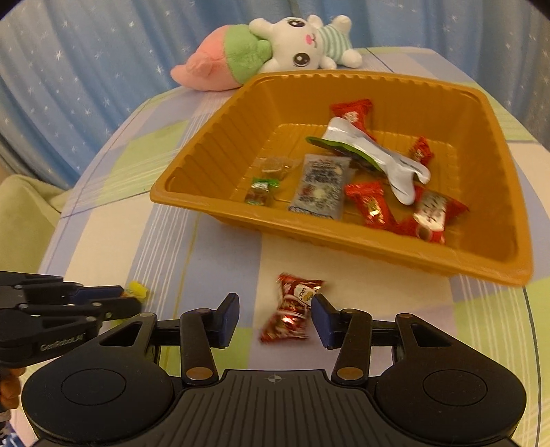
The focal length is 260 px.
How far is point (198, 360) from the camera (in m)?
0.062
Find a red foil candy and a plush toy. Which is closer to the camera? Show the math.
Red foil candy: pixel (287, 323), depth: about 16.5 cm
Plush toy: pixel (232, 55), depth: about 34.8 cm
Comparison: 16.5 < 34.8
Answer: red foil candy
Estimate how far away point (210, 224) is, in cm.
24.7
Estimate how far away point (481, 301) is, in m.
0.138
